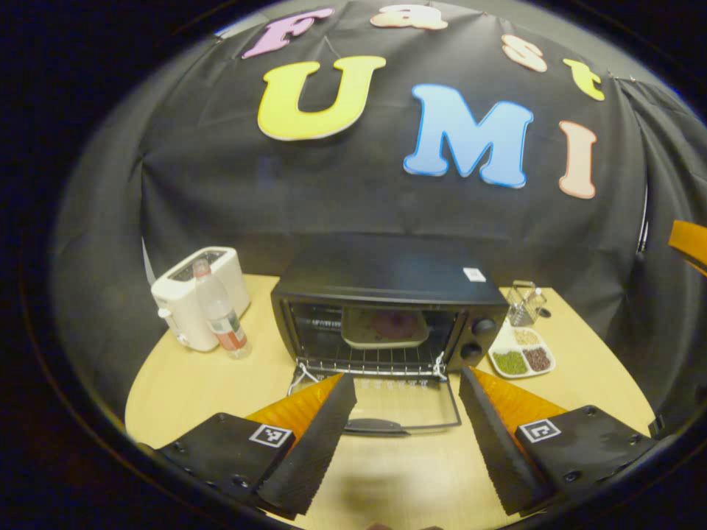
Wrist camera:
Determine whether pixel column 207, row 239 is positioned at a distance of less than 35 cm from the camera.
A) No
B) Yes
A
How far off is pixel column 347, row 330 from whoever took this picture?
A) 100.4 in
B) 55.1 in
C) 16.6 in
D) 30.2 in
C
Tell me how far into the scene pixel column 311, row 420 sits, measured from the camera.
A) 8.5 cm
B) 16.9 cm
A
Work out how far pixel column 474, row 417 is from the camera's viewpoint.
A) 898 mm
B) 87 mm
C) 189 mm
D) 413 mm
B
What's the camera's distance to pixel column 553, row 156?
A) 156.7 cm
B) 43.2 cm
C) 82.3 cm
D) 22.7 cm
B
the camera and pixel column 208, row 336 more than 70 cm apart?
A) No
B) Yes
A
